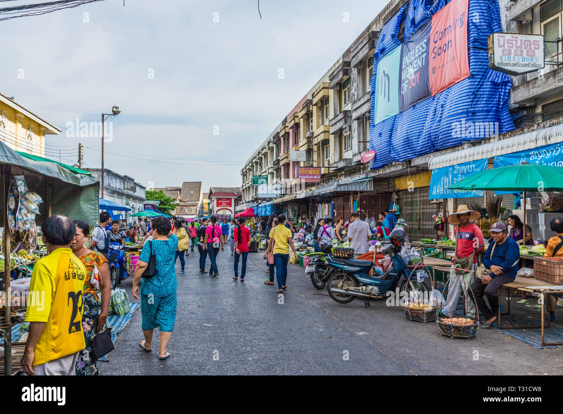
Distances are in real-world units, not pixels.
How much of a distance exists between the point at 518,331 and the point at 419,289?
6.51 feet

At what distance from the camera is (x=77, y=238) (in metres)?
4.39

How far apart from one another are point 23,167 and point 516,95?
497 inches

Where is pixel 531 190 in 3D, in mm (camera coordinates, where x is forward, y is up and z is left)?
(8922, 353, -5283)

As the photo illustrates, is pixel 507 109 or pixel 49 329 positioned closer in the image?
pixel 49 329

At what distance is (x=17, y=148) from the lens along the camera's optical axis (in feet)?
74.6

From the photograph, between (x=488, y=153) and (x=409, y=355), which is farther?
(x=488, y=153)

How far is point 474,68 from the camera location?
13.1 meters

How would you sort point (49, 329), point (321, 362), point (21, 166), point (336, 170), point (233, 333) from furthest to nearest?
point (336, 170) > point (233, 333) > point (321, 362) > point (21, 166) > point (49, 329)

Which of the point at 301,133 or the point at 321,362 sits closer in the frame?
the point at 321,362

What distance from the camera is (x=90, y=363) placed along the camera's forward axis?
382 cm

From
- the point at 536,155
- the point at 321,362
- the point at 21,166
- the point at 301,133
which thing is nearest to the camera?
the point at 21,166

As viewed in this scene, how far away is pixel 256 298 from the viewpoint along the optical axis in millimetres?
9617

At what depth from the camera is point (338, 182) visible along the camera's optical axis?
23500 millimetres

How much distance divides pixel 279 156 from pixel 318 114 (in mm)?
13467

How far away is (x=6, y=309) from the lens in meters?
4.27

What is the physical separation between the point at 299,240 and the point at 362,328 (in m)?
13.4

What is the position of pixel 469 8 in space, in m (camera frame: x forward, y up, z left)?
(13.30, 6.25, -5.94)

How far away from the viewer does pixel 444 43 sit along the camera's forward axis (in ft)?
48.0

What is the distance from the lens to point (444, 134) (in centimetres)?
1421

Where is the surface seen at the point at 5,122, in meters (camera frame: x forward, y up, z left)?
(22.45, 4.51, 14.70)

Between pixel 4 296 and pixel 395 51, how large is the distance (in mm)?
17706

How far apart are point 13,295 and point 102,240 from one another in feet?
12.9
